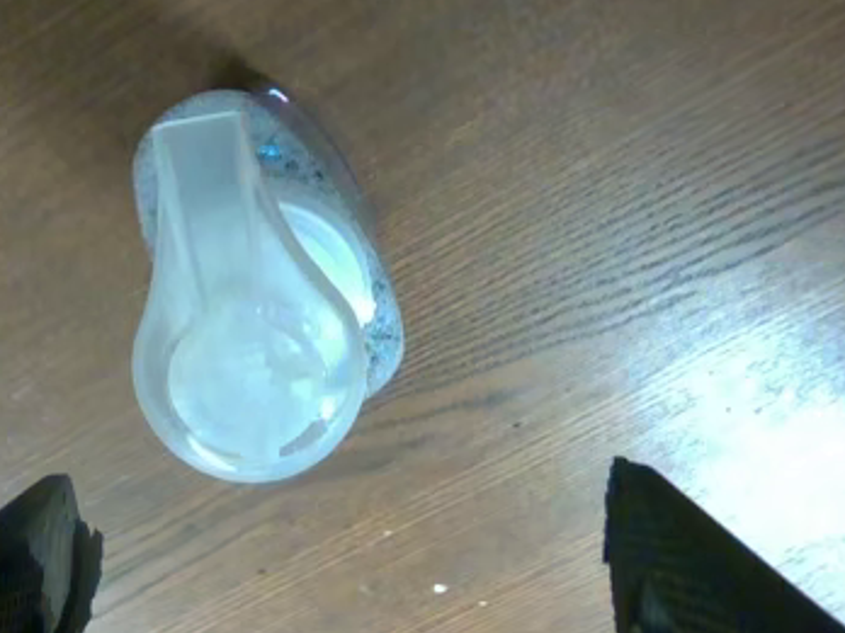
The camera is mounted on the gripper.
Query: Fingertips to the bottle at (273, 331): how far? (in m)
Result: approximately 0.029 m
